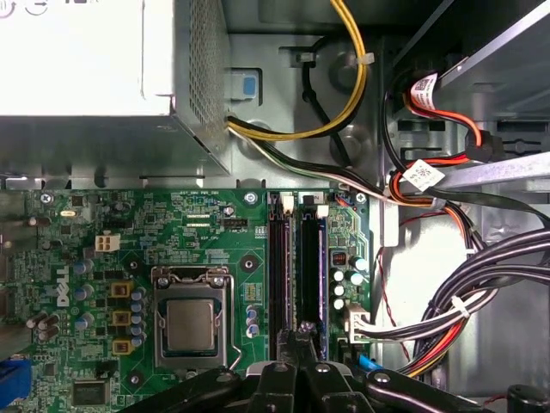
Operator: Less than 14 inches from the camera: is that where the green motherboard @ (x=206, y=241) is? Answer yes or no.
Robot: yes
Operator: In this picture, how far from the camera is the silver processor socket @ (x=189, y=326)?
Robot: 8.5 inches
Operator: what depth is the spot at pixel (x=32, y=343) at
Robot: 8.6 inches
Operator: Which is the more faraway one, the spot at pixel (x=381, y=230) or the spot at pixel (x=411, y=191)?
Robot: the spot at pixel (x=381, y=230)
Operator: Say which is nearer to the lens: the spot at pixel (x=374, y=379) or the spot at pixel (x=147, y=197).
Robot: the spot at pixel (x=374, y=379)
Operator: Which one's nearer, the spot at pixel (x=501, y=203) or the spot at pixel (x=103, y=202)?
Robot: the spot at pixel (x=501, y=203)
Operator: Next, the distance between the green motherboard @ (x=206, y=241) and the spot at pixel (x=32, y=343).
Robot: 5.2 inches
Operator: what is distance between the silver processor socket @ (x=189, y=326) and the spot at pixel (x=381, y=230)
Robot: 5.6 inches
